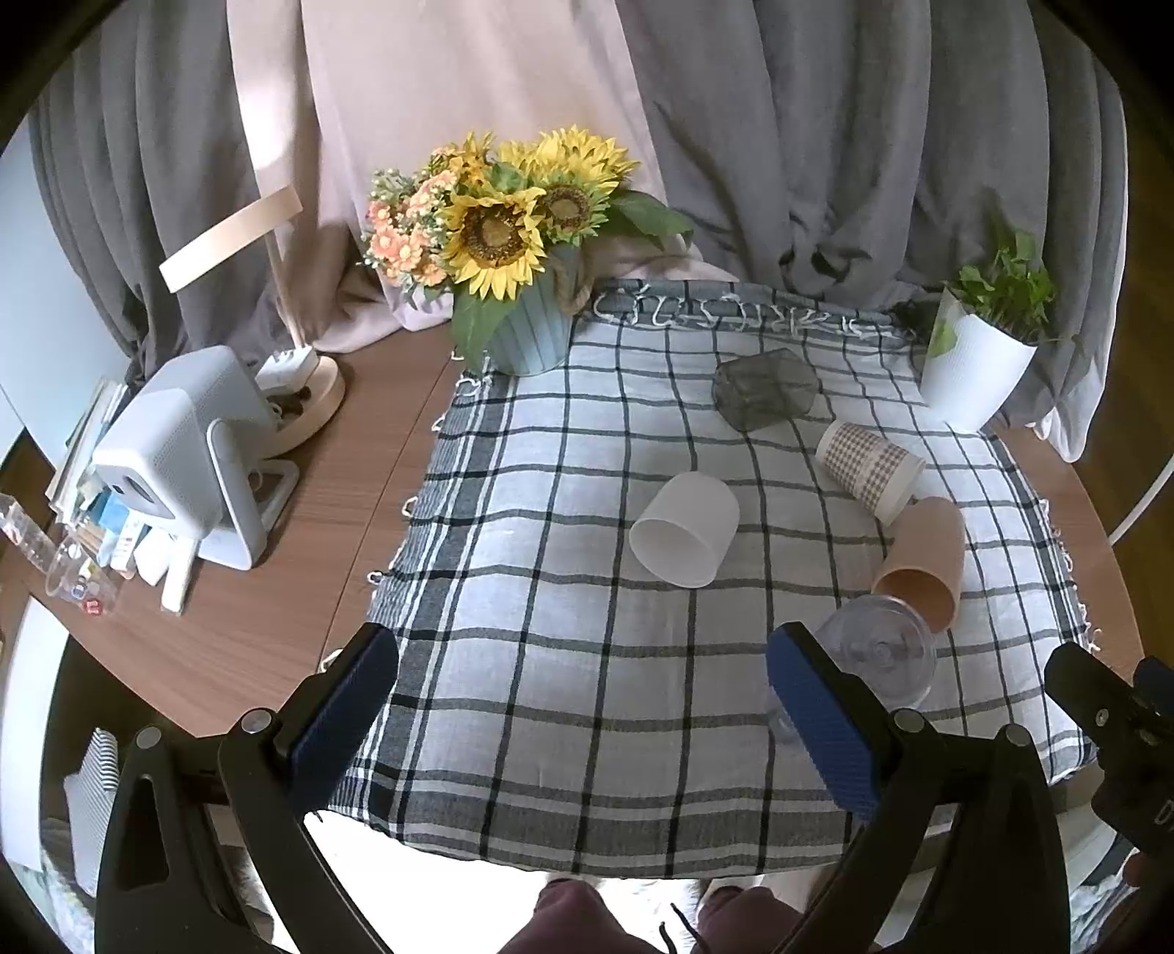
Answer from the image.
Looking at the picture, would you say the patterned paper cup at [870, 470] is left or right of the checked cloth at [558, 661]?
Right
Is the pink cup at [923, 563] to the left or right of the checked cloth at [558, 661] in the image?
Right
Which horizontal direction does the white cup at [687, 529] take toward the patterned paper cup at [870, 470] in this image, right or left?
Right
Regarding the picture, is the patterned paper cup at [870, 470] down or up from the checked cloth at [558, 661]?
Up
Is the white cup at [687, 529] narrow enough for a 0.1 m grip? Reply YES or NO.
YES
